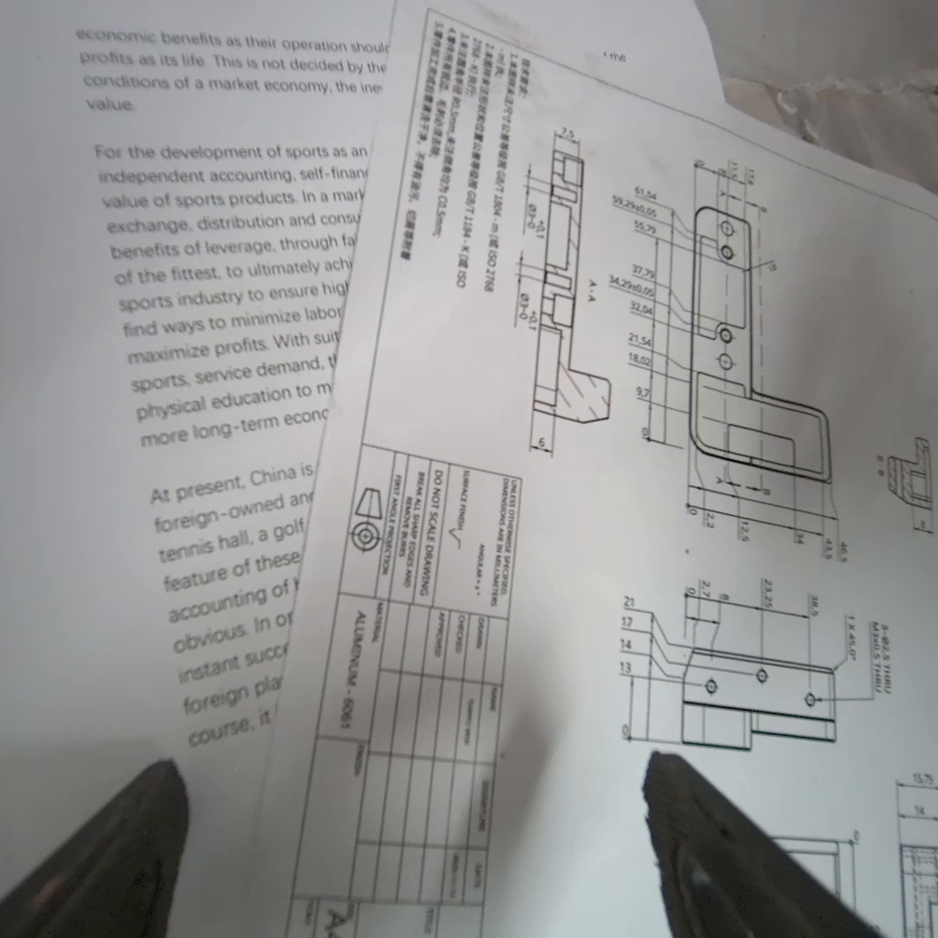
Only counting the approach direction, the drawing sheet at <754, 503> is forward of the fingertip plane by six centimetres.
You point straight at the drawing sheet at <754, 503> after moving nine centimetres to the right and two centimetres up.
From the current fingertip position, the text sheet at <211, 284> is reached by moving four centimetres to the left, seven centimetres up and six centimetres forward.
